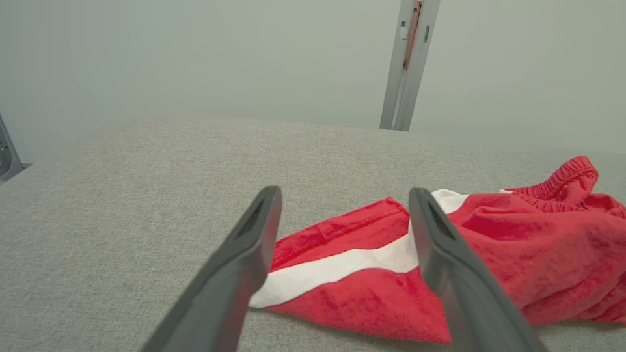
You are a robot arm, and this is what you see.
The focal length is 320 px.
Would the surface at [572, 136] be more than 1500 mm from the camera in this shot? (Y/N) N
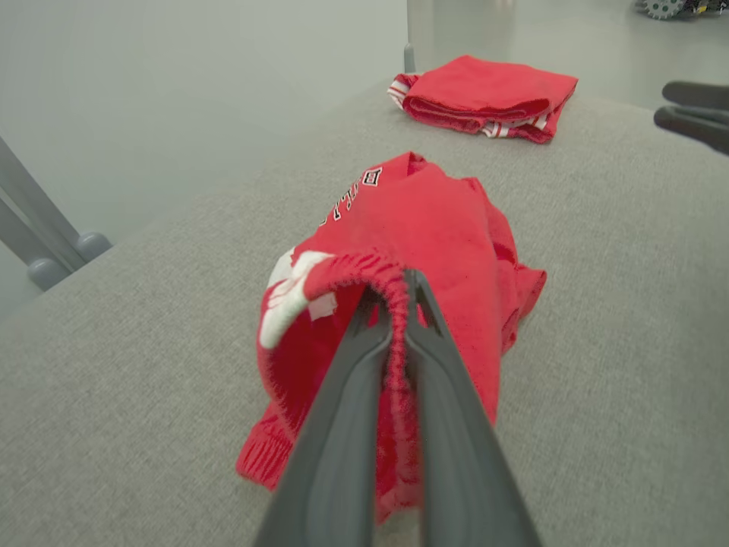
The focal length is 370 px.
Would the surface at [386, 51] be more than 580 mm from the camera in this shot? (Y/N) Y
